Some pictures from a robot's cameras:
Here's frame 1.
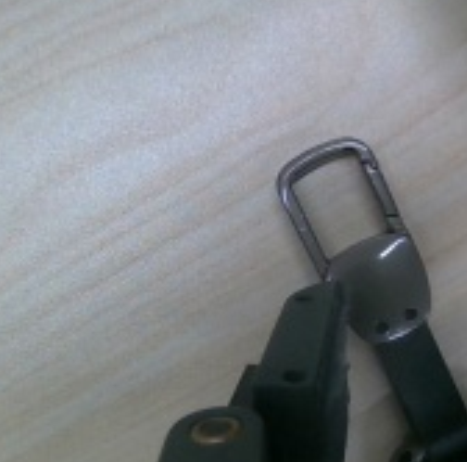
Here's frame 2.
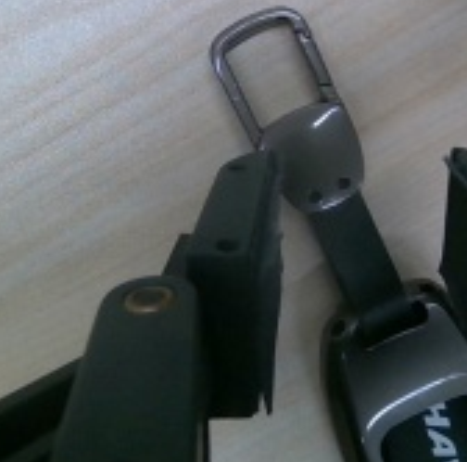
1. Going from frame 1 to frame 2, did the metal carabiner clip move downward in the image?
No
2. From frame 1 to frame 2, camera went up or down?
Down
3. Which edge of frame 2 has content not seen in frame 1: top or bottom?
Bottom
